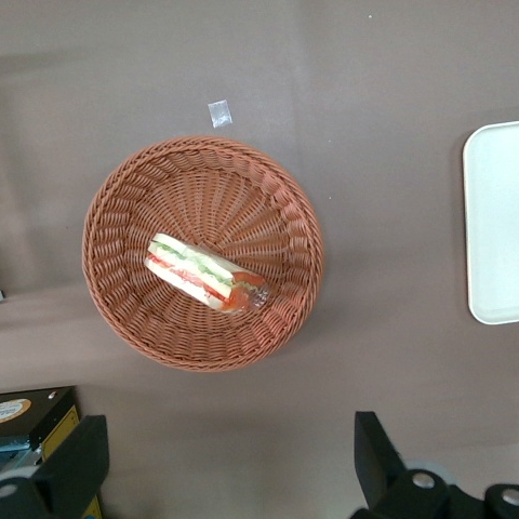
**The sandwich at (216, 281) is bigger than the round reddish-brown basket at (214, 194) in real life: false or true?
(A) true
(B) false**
(B)

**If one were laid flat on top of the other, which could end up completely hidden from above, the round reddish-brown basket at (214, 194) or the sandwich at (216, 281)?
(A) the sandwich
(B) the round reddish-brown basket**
(A)

